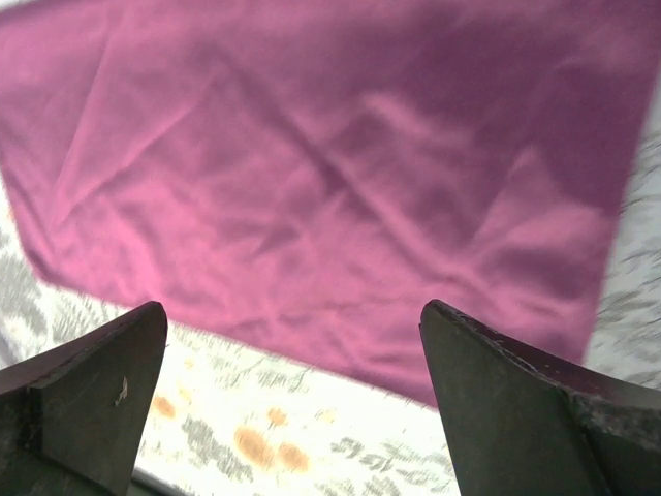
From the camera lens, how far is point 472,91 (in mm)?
196

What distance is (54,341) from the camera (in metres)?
0.481

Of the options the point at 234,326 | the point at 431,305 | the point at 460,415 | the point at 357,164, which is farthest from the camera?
the point at 234,326

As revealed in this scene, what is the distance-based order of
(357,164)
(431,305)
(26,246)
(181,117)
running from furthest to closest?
(26,246) → (181,117) → (357,164) → (431,305)

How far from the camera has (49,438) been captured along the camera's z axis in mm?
75

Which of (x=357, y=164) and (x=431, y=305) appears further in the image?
(x=357, y=164)

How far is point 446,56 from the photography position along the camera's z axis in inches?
7.69

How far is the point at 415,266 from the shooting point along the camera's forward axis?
9.36 inches

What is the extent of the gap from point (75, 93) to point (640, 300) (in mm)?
365

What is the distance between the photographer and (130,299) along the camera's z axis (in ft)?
1.228

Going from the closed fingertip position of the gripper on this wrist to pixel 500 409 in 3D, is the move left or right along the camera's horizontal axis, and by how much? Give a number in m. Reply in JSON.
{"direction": "right", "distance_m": 0.048}

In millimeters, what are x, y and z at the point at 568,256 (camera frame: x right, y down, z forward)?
(103, 4, 202)

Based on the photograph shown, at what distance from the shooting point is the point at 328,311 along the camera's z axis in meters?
0.276

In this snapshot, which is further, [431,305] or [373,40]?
[373,40]

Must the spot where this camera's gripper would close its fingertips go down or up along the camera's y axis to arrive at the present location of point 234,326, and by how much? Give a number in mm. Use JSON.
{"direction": "down", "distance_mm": 37}

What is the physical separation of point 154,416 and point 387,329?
11.62 inches

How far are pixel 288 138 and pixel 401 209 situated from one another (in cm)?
7.3

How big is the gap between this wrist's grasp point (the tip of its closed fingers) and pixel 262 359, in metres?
0.187

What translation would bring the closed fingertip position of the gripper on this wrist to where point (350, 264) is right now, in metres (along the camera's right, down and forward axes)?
(0.024, -0.011, 0.107)

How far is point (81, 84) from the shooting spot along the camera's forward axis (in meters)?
0.309

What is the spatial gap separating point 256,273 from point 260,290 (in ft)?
0.042

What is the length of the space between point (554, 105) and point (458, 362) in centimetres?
12.2

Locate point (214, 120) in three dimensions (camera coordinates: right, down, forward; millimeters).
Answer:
(-70, -77, 264)

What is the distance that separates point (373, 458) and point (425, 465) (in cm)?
3.6

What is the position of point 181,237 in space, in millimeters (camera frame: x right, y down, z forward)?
(-108, -8, 315)

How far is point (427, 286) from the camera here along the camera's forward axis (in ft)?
0.784

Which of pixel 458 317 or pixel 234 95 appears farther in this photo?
pixel 234 95
